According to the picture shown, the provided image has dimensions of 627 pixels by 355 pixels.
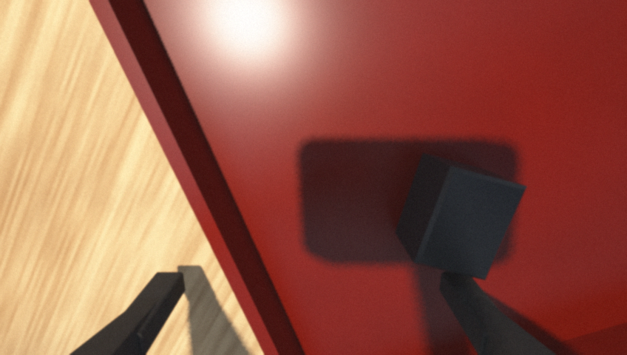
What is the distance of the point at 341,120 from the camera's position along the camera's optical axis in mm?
105

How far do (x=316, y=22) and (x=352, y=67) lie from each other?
1.8cm

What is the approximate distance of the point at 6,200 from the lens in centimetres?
11.5

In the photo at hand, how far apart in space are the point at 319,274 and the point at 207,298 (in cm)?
4.6

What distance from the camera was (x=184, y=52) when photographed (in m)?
0.099

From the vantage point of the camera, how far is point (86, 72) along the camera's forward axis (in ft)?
0.340

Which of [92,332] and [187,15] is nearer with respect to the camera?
[187,15]

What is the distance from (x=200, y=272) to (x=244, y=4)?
0.097m

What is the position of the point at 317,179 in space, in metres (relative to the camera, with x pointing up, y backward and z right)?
(-0.001, -0.110, 0.001)

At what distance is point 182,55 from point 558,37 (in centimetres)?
11.9

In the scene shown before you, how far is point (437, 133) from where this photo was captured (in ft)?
0.348

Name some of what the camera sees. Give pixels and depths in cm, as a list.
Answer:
- tray (347, 139): 10.6 cm
- block (457, 216): 8.7 cm

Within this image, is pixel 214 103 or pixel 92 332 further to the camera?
pixel 92 332

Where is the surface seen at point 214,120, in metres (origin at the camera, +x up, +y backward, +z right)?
(0.019, -0.105, -0.033)

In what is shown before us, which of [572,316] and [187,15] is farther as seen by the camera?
[572,316]

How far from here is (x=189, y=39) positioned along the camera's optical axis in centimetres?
9.9

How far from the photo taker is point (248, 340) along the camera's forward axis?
0.425ft

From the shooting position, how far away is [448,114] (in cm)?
10.4
